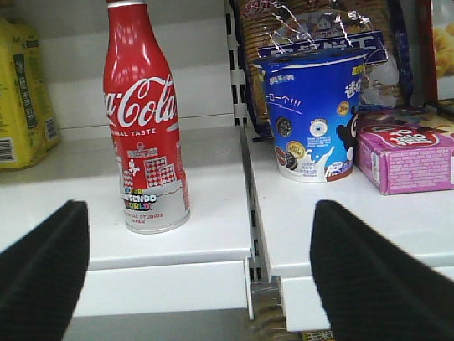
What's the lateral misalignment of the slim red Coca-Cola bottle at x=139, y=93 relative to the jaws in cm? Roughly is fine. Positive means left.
4
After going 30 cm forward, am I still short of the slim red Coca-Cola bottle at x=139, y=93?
No.
